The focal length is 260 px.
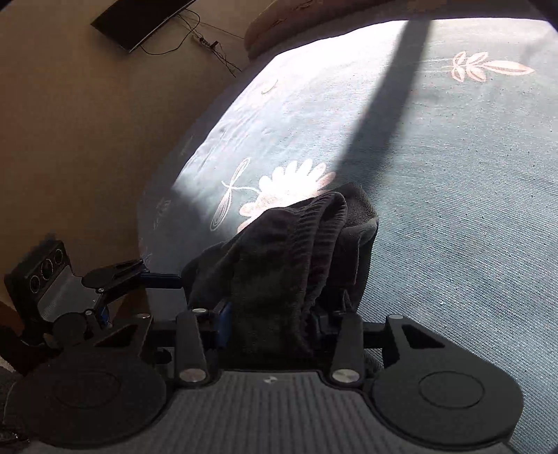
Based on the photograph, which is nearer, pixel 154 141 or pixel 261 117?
pixel 261 117

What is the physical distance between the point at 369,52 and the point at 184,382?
52.9 cm

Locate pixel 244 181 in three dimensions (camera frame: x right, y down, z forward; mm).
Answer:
(-46, -95, 413)

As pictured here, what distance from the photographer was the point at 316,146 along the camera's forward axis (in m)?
0.325

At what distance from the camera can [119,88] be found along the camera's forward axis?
1.300m

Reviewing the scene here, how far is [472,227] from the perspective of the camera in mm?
146

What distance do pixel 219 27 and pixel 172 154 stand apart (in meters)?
1.245

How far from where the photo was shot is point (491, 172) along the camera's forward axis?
14.7 centimetres

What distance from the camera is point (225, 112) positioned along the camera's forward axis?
0.793 m

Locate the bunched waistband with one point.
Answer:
(307, 244)

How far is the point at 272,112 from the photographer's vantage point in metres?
0.494

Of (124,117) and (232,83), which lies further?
(124,117)

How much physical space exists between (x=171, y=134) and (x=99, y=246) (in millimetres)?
934

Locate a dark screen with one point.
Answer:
(139, 17)

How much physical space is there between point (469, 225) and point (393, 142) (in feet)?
0.413

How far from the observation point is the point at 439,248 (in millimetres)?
160

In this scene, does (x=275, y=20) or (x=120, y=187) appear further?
(x=120, y=187)

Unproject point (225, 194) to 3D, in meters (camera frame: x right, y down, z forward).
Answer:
(-0.082, -0.079, 0.441)

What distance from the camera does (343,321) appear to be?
0.291ft
